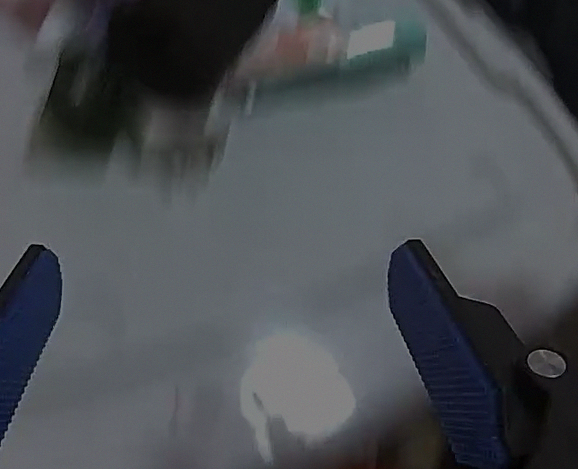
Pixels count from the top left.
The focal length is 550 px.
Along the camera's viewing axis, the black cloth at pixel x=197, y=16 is two hundred eleven millimetres out.
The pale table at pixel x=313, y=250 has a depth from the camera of two hundred fifty-four millimetres.
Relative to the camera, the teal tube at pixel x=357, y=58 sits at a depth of two hundred ninety millimetres.
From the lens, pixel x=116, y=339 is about two hundred nine millimetres away.
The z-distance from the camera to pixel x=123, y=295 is two hundred eighteen millimetres.
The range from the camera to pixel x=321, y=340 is two hundred thirty-five millimetres.
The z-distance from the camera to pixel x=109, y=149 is two hundred forty millimetres.
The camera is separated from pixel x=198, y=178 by two hundred fifty-four millimetres.
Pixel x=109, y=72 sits two hundred thirty-five millimetres from the camera.
